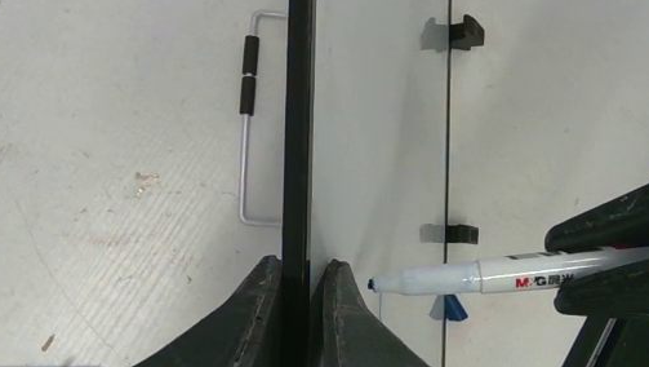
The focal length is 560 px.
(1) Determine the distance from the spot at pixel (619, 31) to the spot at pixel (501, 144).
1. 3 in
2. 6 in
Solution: 2. 6 in
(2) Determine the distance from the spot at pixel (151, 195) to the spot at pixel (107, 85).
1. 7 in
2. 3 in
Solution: 2. 3 in
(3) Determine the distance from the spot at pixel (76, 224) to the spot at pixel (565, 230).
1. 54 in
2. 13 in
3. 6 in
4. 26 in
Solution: 2. 13 in
